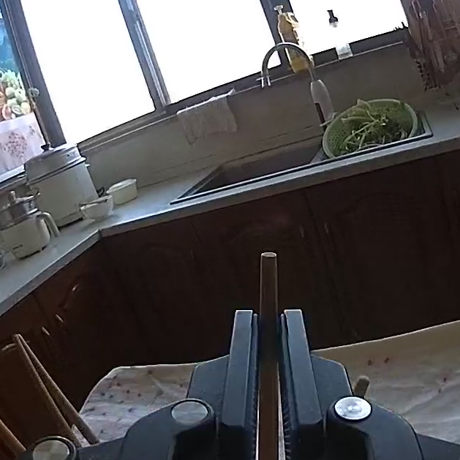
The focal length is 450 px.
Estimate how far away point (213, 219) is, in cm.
130.9
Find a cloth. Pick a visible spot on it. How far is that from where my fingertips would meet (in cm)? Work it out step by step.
Where the fingertips would meet: pixel (266, 330), depth ≈ 12.9 cm
Cloth: pixel (206, 118), depth ≈ 178.9 cm
Forward = object depth − fingertip depth = 178.9 − 12.9 = 166.0 cm
Right of the fingertips ≈ -22.7 cm
Down from the fingertips ≈ -39.0 cm
Distance = √(forward² + right² + down²) = √(166.0² + (-22.7)² + (-39.0)²) = 172.0 cm
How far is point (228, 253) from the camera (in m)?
1.336
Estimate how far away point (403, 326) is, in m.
1.259
